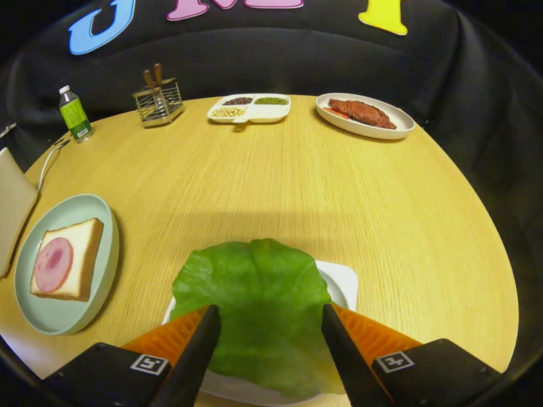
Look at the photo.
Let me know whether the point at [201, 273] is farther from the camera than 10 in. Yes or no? No
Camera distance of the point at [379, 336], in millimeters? About 85 mm.
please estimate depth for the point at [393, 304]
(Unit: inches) Roughly 6.0 in.
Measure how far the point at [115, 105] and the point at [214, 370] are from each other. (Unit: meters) Approximately 0.852 m.
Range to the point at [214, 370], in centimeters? Somewhere near 10.0 cm.
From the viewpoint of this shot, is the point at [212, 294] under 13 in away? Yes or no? Yes
